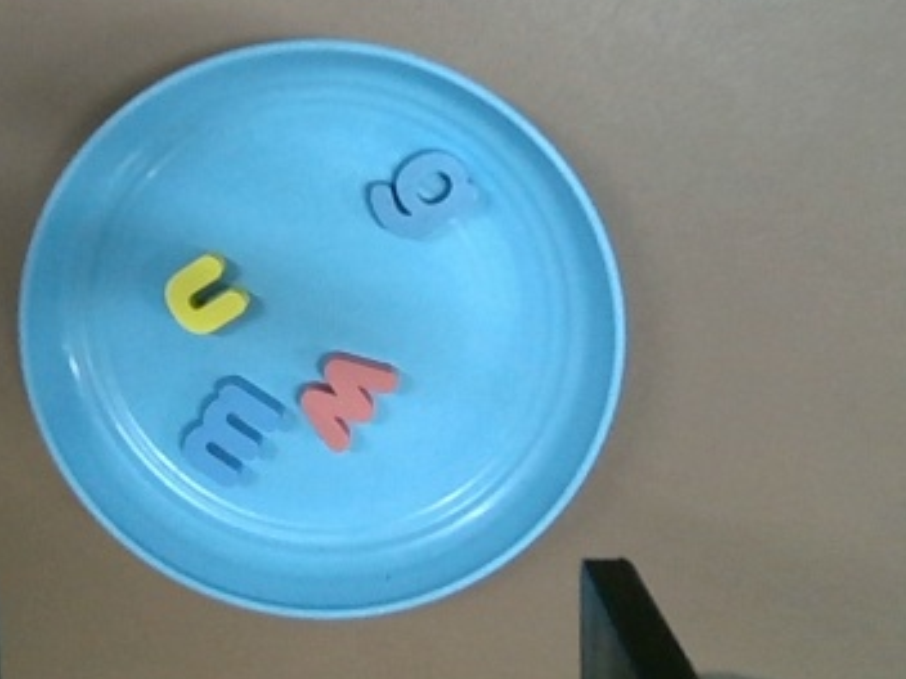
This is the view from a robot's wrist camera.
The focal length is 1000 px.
Q: how far is the blue plate at (346, 451) away from the gripper tips
A: 18.3 cm
